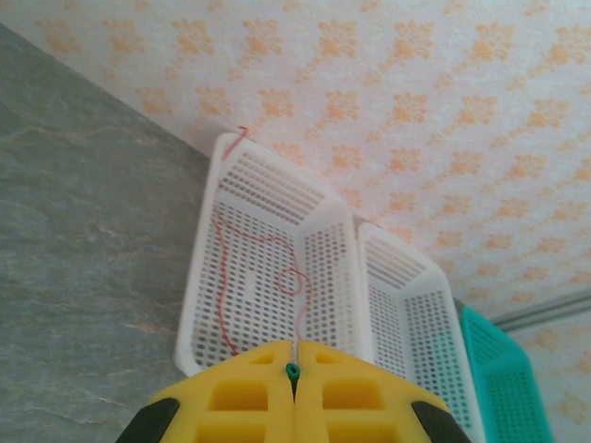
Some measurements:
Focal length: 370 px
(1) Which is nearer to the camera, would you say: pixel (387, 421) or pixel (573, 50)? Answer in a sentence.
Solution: Pixel (387, 421) is nearer the lens.
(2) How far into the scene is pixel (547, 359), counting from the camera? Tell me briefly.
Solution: About 817 mm.
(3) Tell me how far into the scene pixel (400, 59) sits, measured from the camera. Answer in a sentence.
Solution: It's about 480 mm away.
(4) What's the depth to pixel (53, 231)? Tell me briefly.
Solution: About 410 mm.
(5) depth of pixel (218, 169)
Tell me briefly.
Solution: 479 mm or so.
